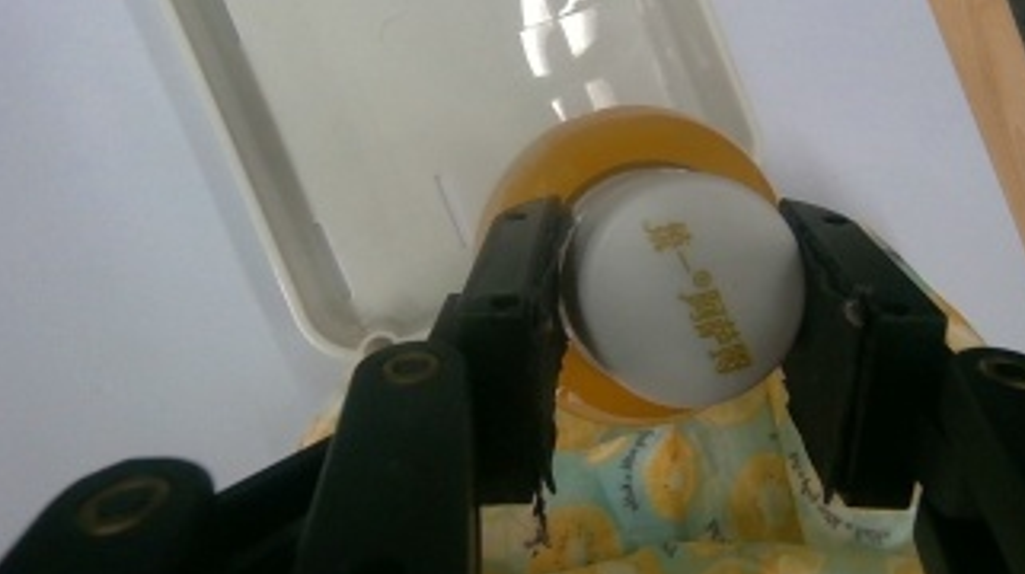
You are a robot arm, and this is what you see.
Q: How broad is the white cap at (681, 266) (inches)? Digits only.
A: 1.3
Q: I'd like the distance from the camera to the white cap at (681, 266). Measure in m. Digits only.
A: 0.091
